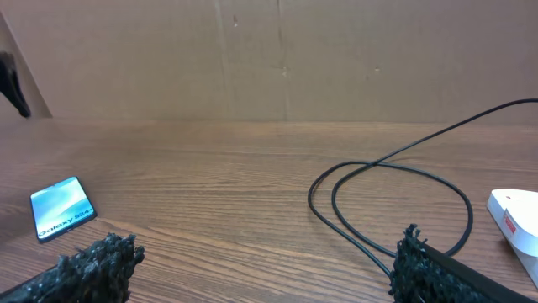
Tell me whether the long white power strip is left or right of the end effector. Answer: right
How far forward is the long white power strip, measured from the fingertips along where the gripper points, in cm? Answer: 12.9cm
